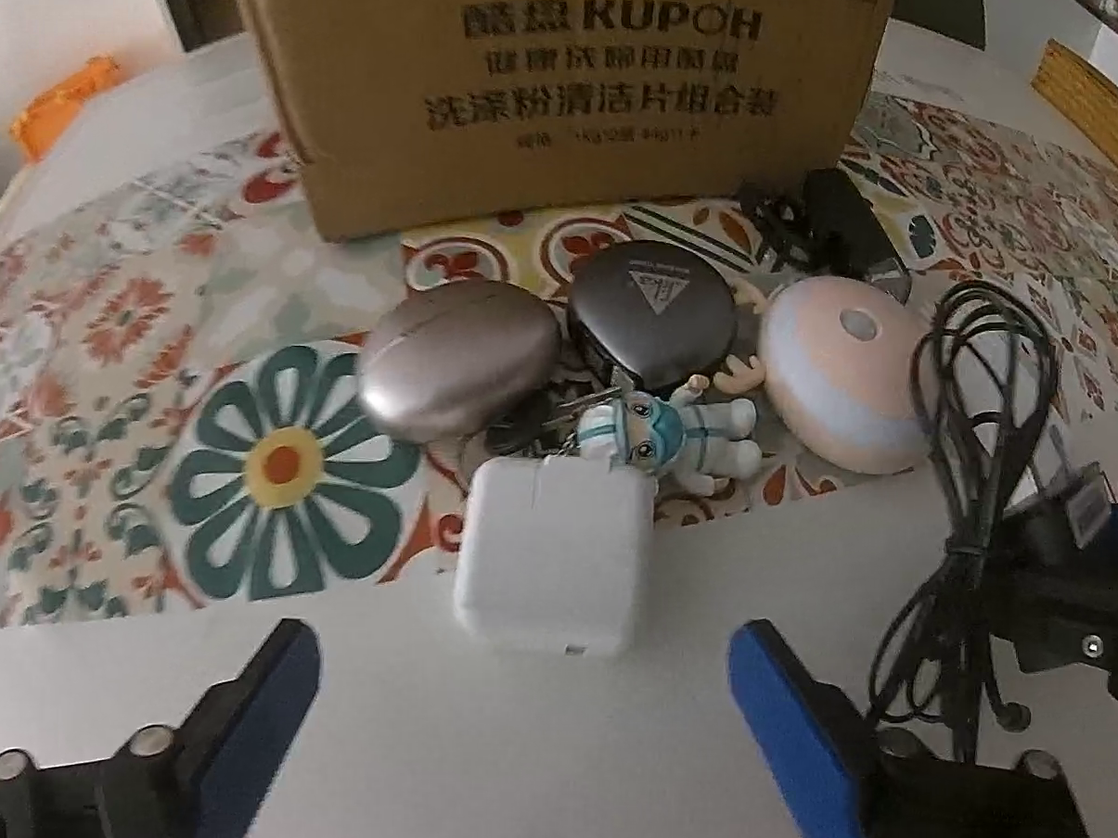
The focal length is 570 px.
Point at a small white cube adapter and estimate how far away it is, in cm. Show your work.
Pixel: (552, 567)
Endpoints: (543, 651), (564, 456)
Size in the image = sqrt((564 - 543)**2 + (651 - 456)**2) = 196 px
Actual size ~ 4.6 cm
Distance from the camera = focal length * actual size / size in the image = 570 * 4.6 / 196 = 13.4 cm
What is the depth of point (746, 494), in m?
0.161
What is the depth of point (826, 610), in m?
0.144
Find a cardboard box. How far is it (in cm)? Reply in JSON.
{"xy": [480, 31], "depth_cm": 13.5}
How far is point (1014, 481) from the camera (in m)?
0.095
